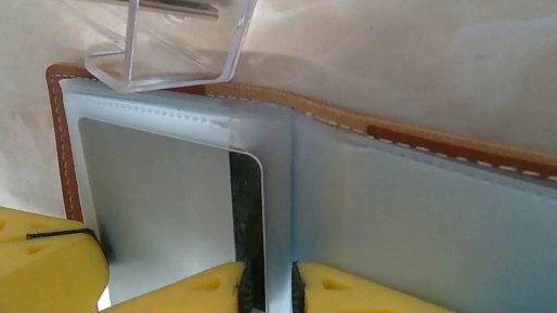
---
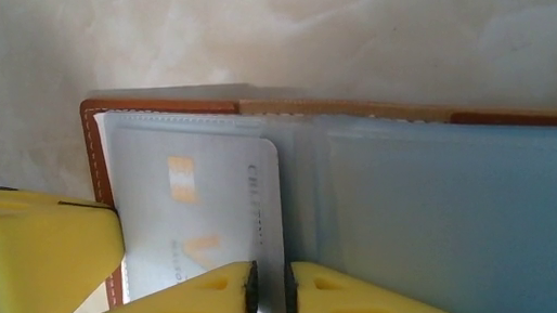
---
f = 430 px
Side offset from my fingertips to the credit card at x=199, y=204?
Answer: left: 1.7 centimeters
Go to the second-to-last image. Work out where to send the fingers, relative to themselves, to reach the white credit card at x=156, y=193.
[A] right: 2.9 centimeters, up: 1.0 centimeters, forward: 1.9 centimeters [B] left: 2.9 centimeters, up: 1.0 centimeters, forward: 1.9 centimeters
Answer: B
